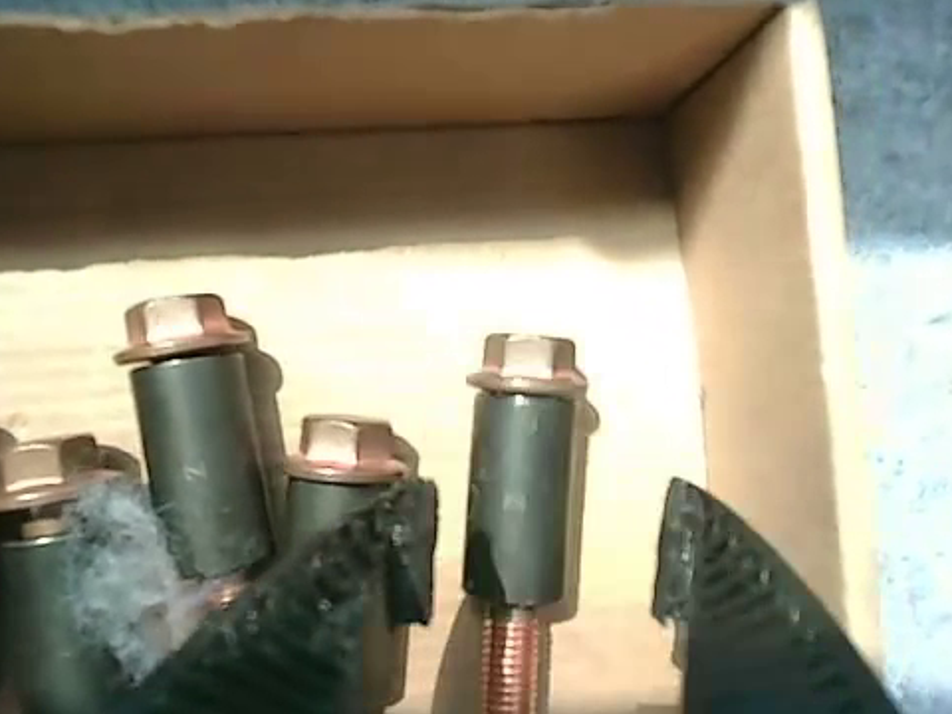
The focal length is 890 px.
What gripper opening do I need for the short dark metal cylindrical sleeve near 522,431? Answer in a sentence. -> That'd be about 1.6 cm.
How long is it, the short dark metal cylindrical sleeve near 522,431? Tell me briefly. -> About 3.4 cm, I think.
